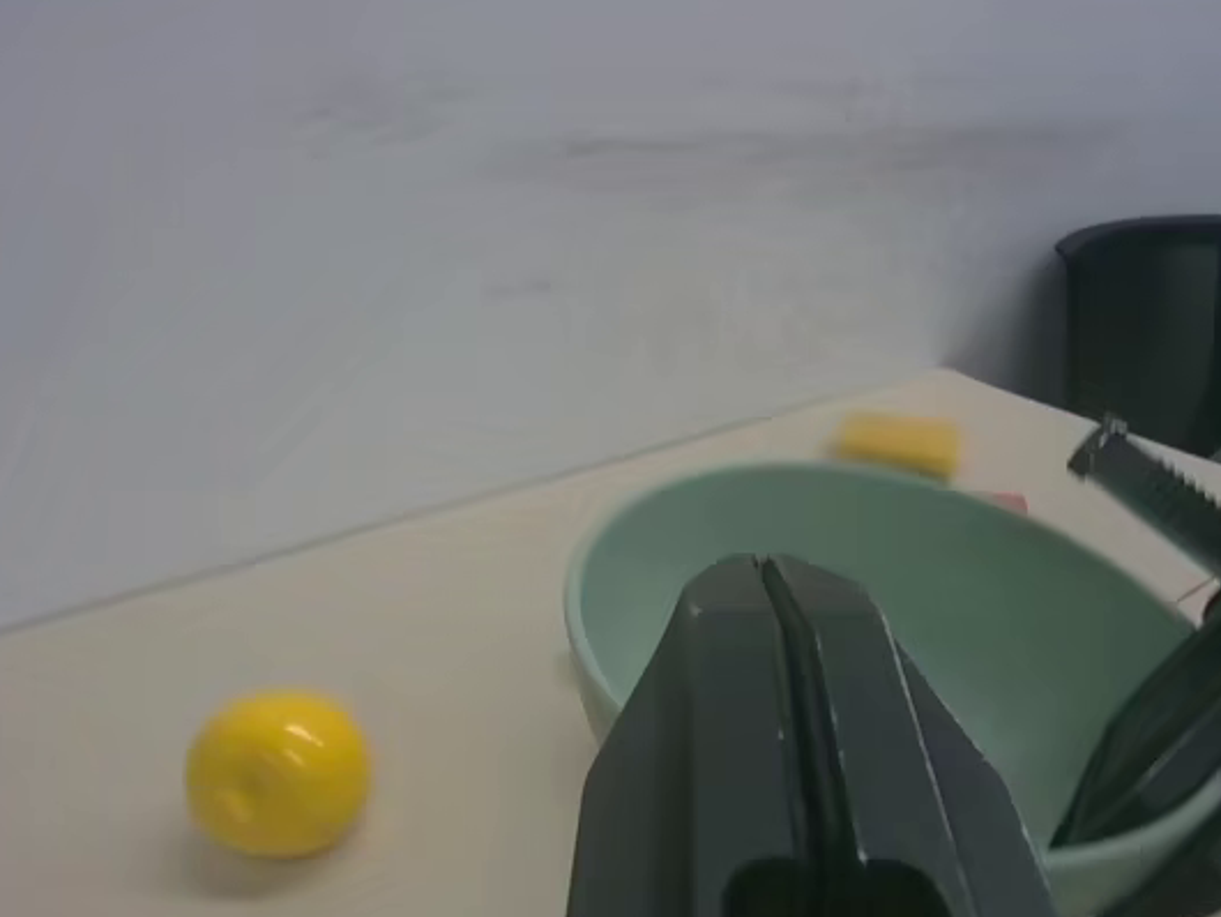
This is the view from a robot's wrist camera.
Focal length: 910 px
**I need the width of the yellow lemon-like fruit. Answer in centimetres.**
6.8 centimetres

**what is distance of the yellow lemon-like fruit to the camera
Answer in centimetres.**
33.7 centimetres

